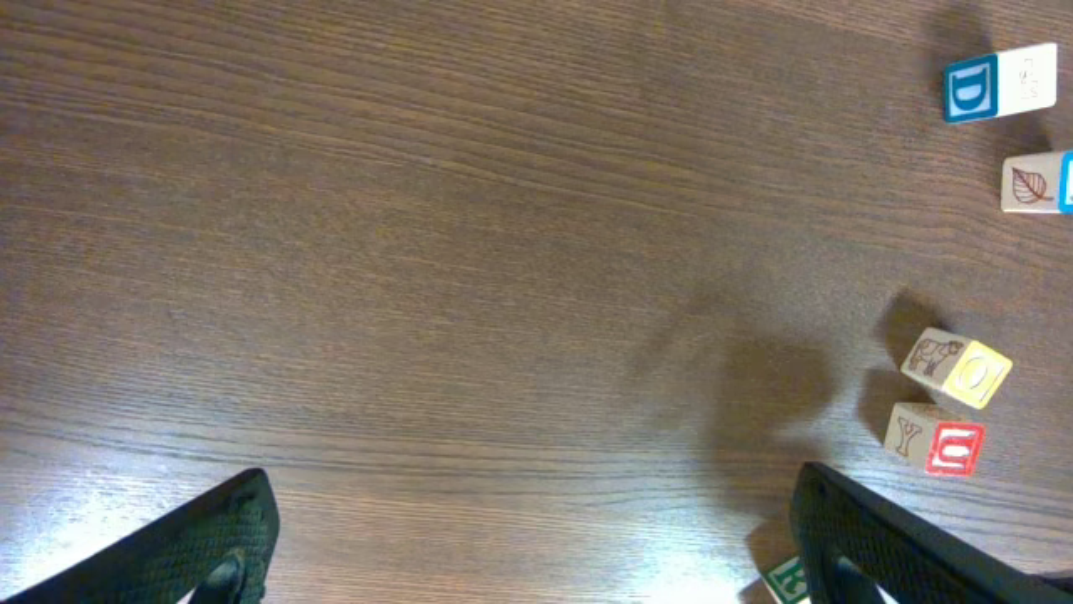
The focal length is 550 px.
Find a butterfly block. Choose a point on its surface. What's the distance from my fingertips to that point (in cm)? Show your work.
Where the fingertips would meet: at (533, 496), depth ~ 9.5 cm
Butterfly block: at (951, 363), depth ~ 28.8 cm
Ahead = object depth - fingertip depth = 28.8 - 9.5 = 19.3 cm
Right of the fingertips ~ 22.2 cm
Down from the fingertips ~ -0.2 cm
Total distance = sqrt(ahead**2 + right**2 + down**2) = sqrt(19.3**2 + 22.2**2 + (-0.2)**2) = 29.4 cm
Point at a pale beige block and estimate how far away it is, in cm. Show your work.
Position in the image: (1030, 170)
Opposite edges: (1033, 155), (1033, 212)
Apparent span = 212 - 155 = 57 px
Physical span ~ 3.0 cm
Depth = focal length * physical span / apparent span = 550 * 3.0 / 57 = 28.9 cm
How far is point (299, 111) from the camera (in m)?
0.26
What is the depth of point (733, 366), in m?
0.30
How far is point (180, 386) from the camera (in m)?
0.27
